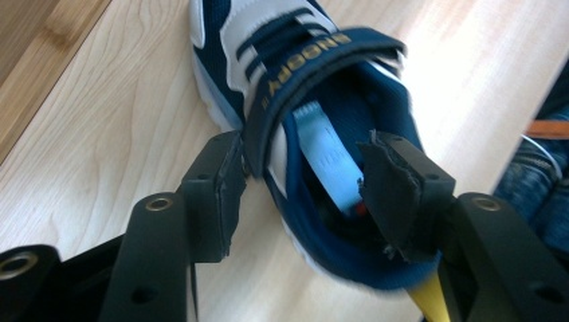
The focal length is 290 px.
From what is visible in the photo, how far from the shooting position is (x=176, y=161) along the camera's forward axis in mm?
198

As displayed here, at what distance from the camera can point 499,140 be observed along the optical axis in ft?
0.690

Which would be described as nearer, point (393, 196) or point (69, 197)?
point (393, 196)

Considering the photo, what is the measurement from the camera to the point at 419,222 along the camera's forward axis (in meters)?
0.079

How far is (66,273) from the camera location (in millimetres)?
63

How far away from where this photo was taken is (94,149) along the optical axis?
19.6cm

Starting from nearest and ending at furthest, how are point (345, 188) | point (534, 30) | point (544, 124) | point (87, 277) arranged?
point (87, 277)
point (345, 188)
point (534, 30)
point (544, 124)

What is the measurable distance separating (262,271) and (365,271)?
0.093 m

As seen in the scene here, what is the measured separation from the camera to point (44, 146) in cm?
19.4

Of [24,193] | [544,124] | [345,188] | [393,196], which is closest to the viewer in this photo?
[393,196]

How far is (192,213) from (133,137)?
0.145 metres

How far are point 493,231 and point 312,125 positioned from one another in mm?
95

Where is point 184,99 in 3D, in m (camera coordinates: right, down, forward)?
(-0.069, -0.042, 0.200)

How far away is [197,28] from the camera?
18.3 cm

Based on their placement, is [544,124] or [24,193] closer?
[24,193]

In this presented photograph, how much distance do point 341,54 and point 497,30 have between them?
169 millimetres

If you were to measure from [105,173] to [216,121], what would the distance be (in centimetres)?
8.3

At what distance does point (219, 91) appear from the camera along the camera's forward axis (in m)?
0.175

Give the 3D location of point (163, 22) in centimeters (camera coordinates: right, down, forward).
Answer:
(-8.4, -9.6, 20.0)

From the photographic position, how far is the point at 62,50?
193 millimetres

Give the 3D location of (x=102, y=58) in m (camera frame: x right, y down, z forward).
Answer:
(-0.124, -0.070, 0.197)

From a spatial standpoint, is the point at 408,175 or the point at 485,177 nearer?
the point at 408,175

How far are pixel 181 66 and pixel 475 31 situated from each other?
8.37 inches
